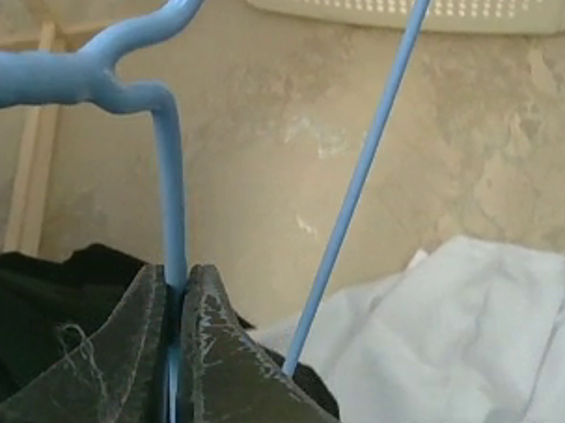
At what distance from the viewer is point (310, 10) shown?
0.701m

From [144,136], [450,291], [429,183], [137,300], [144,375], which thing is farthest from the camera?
[144,136]

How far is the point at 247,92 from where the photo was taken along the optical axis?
69.9cm

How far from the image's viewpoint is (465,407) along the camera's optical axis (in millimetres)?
483

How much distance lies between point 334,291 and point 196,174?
0.171 m

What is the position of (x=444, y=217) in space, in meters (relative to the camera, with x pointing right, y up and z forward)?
(0.132, -0.004, 0.611)

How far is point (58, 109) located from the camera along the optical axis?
726 millimetres

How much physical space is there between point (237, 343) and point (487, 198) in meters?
0.542

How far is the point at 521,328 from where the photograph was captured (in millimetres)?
525

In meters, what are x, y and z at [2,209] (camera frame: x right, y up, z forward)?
(-0.272, 0.002, 0.686)

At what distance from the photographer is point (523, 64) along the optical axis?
0.662m

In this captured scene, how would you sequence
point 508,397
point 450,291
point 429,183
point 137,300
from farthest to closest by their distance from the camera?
point 429,183
point 450,291
point 508,397
point 137,300

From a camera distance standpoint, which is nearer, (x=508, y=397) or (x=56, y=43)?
(x=508, y=397)

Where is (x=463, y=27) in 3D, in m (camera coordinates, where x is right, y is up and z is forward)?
(0.165, 0.170, 0.669)

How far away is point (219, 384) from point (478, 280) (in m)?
0.489

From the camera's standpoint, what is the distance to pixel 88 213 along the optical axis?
66.7cm

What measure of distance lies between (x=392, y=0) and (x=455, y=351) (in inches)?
12.63

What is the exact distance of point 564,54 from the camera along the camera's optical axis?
661 millimetres

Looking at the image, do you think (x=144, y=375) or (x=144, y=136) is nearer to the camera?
(x=144, y=375)

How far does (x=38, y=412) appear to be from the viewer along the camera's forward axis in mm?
75

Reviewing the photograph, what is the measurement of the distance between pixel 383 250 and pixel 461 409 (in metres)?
0.159

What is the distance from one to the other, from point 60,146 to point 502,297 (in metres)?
0.432

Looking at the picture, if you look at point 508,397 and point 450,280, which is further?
point 450,280
